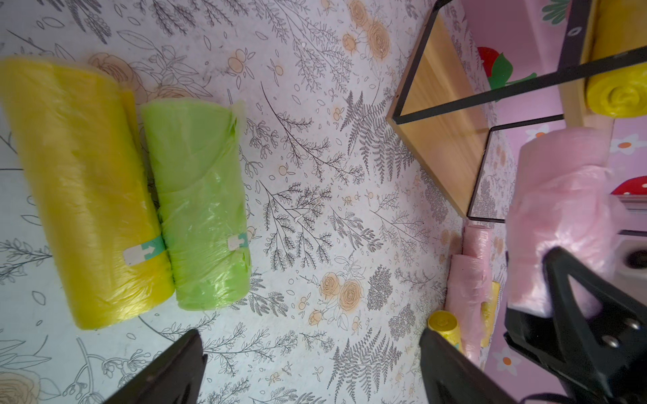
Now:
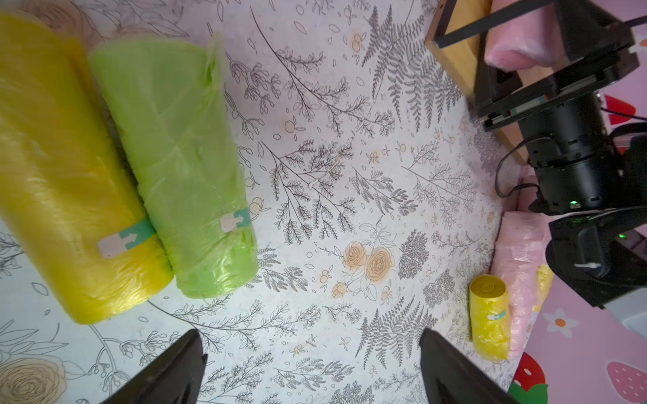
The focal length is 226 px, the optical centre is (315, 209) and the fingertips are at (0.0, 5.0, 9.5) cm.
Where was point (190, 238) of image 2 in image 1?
[200, 254]
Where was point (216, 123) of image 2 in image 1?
[233, 164]
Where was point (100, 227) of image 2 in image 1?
[127, 237]
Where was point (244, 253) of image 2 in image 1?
[243, 270]
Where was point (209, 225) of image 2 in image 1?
[218, 244]
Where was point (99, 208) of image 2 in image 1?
[129, 221]
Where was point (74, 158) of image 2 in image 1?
[120, 180]
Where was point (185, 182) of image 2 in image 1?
[204, 207]
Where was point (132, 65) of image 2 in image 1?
[179, 117]
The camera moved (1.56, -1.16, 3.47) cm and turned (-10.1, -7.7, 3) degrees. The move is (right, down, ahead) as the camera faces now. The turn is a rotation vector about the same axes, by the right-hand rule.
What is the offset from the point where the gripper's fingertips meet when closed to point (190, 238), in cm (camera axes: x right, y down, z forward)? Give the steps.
Same point in image 1: (200, 254)
Lens distortion: small
Without the rotation = (200, 254) rotated by (10.1, 7.7, -3) degrees = (239, 217)
Disparity in x = 239 - 190 = 49 px
Pixels from centre = 239 - 315 = -76 px
Depth = (focal length * move right - pixels from centre * move ahead) / disparity = (226 * 1.56 - (-76) * 3.47) / 49 = (352.56 - (-263.72)) / 49 = 616.28 / 49 = 12.6 cm
Right of the camera = (x - centre x) * depth / focal length = (190 - 315) * 12.6 / 226 = -7.0 cm
Down from the camera = (y - centre y) * depth / focal length = (238 - 209) * 12.6 / 226 = 1.6 cm
Offset = (right, down, depth) - fingertips = (-7.0, 1.6, 12.6) - (0.0, 5.0, 9.5) = (-7.0, -3.4, 3.1) cm
Would the fingertips close on that exact spot? no
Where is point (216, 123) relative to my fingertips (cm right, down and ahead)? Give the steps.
Same point in image 1: (233, 164)
Lens distortion: small
Without the rotation = (233, 164) rotated by (10.1, 7.7, -3) degrees = (260, 127)
Disparity in x = 260 - 216 = 44 px
Pixels from centre = 260 - 315 = -55 px
Depth = (focal length * move right - pixels from centre * move ahead) / disparity = (226 * 1.56 - (-55) * 3.47) / 44 = (352.56 - (-190.85)) / 44 = 543.41 / 44 = 12.4 cm
Right of the camera ≈ -5.4 cm
Down from the camera ≈ -4.4 cm
Offset = (right, down, depth) - fingertips = (-5.4, -4.4, 12.4) - (0.0, 5.0, 9.5) = (-5.4, -9.4, 2.9) cm
Would the fingertips close on that exact spot? no
